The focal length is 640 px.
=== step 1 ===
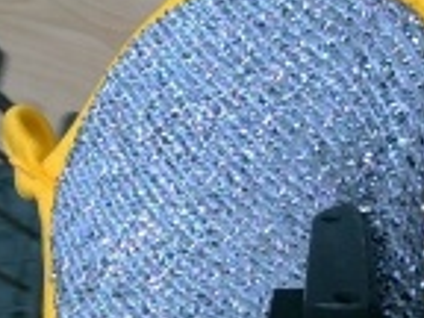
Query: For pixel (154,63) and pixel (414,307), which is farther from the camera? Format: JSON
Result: {"estimate": "pixel (154,63)"}
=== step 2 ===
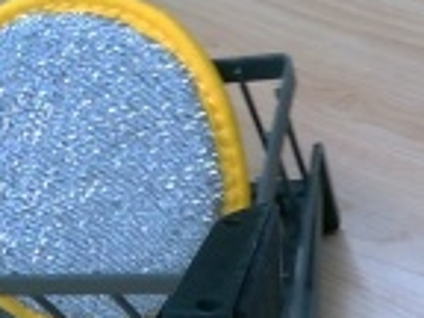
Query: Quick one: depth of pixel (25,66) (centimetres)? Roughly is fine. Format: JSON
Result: {"estimate_cm": 23}
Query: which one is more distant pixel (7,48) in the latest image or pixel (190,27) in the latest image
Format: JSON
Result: {"estimate": "pixel (190,27) in the latest image"}
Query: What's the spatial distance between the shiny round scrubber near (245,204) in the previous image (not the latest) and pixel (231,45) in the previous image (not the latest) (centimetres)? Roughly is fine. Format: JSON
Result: {"estimate_cm": 3}
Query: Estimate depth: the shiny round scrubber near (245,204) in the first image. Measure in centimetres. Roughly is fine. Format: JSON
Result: {"estimate_cm": 10}
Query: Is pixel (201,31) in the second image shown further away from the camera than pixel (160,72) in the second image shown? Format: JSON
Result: {"estimate": true}
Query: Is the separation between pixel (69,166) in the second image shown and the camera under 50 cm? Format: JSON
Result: {"estimate": true}
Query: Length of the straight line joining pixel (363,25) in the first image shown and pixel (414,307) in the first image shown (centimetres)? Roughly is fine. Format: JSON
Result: {"estimate_cm": 4}
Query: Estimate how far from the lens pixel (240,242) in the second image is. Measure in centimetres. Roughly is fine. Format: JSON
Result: {"estimate_cm": 9}
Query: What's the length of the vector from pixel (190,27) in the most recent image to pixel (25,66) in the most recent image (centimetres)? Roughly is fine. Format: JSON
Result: {"estimate_cm": 22}
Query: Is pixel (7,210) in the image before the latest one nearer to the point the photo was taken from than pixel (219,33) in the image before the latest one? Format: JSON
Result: {"estimate": false}
